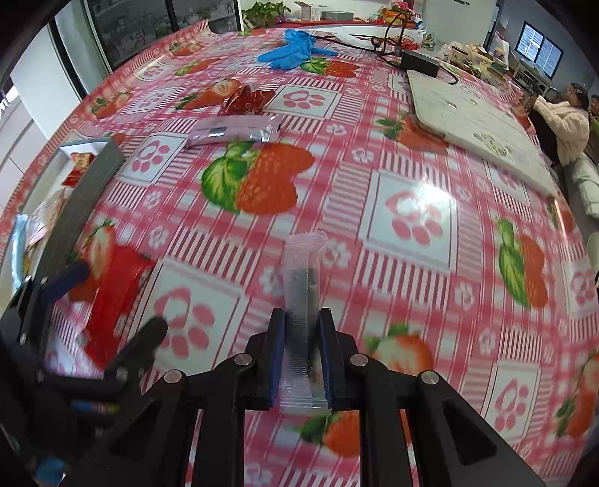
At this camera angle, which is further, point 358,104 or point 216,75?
point 216,75

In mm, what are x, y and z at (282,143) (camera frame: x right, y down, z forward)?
(-16, -95, 178)

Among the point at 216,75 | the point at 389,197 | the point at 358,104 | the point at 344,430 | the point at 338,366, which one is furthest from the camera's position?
the point at 216,75

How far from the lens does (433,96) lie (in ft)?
0.688

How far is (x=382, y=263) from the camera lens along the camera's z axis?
0.137 meters

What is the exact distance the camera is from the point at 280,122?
17.7 cm

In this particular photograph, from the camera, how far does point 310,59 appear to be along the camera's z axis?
265 mm

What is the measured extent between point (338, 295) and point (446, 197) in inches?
4.80

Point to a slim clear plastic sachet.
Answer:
(303, 284)

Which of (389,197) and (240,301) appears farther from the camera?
(389,197)

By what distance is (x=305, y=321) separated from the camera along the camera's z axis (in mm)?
112

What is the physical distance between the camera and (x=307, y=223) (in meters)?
0.148

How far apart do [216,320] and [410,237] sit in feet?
0.439

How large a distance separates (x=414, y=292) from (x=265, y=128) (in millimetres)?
170

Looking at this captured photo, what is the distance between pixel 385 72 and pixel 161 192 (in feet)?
1.110

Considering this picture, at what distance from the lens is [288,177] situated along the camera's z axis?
0.535 feet

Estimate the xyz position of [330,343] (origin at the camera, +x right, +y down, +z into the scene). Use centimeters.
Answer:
(1.1, 3.5, 8.7)

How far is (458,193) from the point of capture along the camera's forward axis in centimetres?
15.9
